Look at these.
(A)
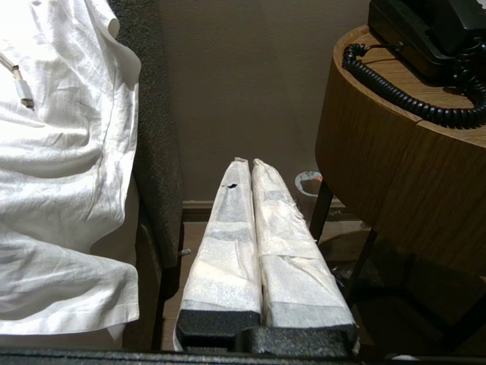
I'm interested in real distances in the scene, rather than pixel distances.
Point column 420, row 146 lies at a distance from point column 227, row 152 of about 57.8 centimeters.
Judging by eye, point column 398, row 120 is 33.5 centimeters from the camera.
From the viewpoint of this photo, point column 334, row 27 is 66.0 centimeters away.
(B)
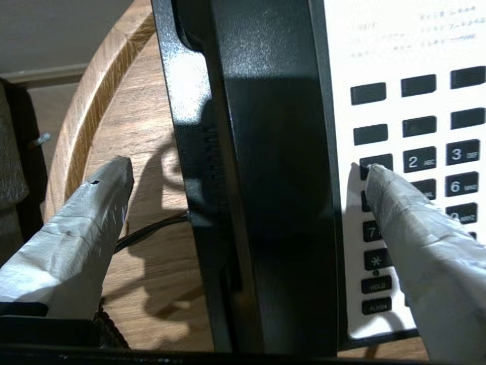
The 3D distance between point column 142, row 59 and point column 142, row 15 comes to 2.2 centimeters.
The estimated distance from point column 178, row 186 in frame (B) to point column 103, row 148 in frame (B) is 4.8 centimeters.
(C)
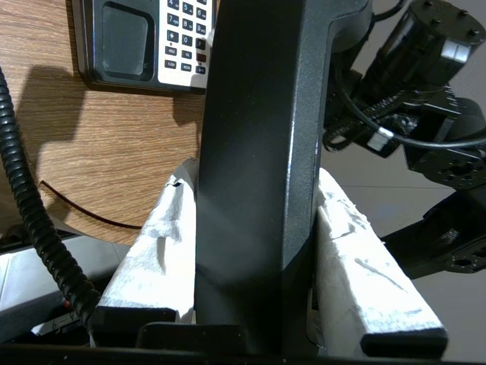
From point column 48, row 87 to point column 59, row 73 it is 1.5 centimeters.
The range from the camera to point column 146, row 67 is 29.7 centimeters.
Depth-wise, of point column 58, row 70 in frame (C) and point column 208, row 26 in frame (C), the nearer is point column 58, row 70 in frame (C).
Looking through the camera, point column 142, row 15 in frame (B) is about 17.4 centimeters away.
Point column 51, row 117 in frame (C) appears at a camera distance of 27.8 centimeters.
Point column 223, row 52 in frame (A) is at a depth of 67.8 centimeters.
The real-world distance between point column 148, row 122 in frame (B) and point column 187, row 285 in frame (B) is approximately 10.1 centimeters.
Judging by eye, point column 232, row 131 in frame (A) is 81.7 centimeters from the camera.
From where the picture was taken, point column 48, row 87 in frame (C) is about 27.1 centimeters away.
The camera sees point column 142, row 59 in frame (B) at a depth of 18.2 centimeters.
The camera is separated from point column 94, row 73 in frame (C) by 26.5 centimeters.
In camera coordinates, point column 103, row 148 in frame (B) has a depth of 18.5 centimeters.
